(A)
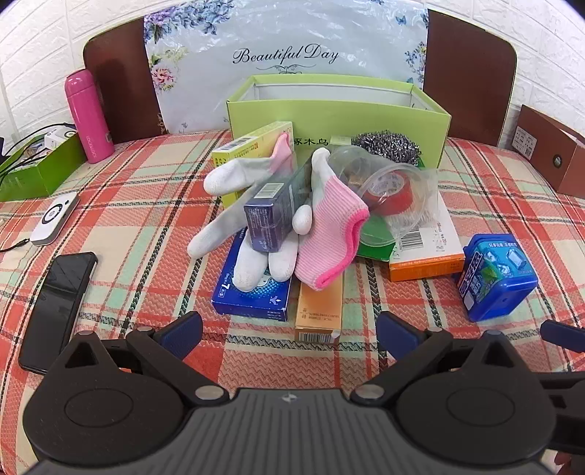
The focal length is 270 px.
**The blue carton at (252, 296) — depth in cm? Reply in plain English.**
Depth: 19.1 cm.

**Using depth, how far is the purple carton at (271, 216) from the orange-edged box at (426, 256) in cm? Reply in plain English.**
Looks like 12.7 cm.

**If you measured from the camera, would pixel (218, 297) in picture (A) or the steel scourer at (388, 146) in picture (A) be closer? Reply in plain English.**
It looks like pixel (218, 297) in picture (A) is nearer.

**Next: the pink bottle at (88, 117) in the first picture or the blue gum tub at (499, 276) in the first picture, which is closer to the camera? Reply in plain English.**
Closer: the blue gum tub

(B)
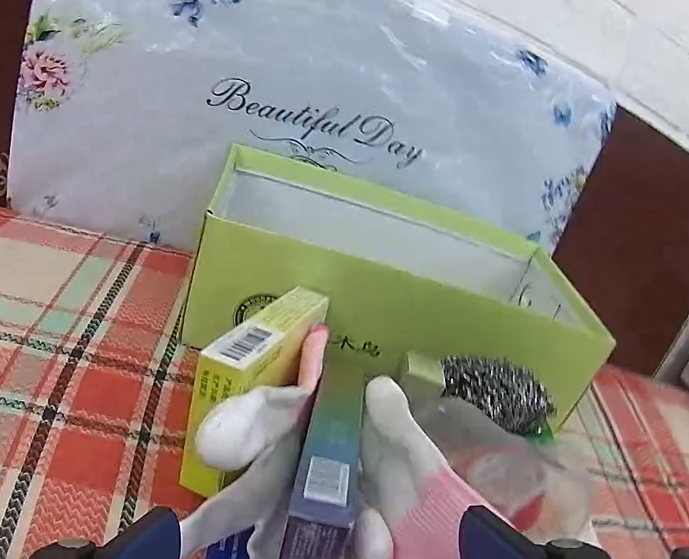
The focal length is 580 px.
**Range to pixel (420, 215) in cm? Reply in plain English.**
Pixel (420, 215) sits about 47.4 cm away.

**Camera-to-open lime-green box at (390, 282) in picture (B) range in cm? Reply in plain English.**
Roughly 32.6 cm from the viewpoint.

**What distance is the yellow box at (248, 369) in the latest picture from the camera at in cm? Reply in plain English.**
Maybe 21.6 cm.

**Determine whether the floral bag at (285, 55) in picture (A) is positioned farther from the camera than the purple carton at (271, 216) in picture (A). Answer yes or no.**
yes

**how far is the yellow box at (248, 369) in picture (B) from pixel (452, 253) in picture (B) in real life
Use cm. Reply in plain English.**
I get 30.7 cm.

